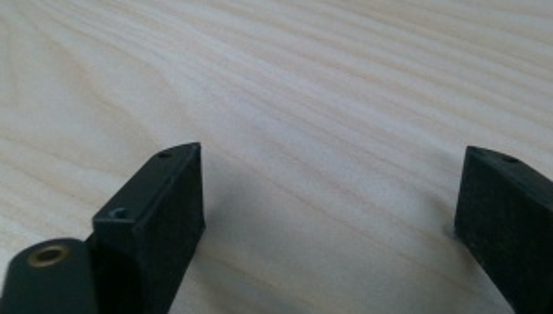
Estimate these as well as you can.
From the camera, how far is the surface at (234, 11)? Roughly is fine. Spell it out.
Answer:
Five inches
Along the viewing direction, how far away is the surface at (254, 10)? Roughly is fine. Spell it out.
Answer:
Five inches
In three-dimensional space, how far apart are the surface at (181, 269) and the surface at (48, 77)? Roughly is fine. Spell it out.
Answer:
Three inches
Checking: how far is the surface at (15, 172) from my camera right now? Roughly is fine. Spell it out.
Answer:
Four inches
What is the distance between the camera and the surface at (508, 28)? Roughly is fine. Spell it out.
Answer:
Five inches
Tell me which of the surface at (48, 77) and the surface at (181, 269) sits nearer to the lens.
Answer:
The surface at (181, 269)
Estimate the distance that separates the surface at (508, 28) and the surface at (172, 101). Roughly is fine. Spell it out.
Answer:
Five inches
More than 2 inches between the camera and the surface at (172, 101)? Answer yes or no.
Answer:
Yes
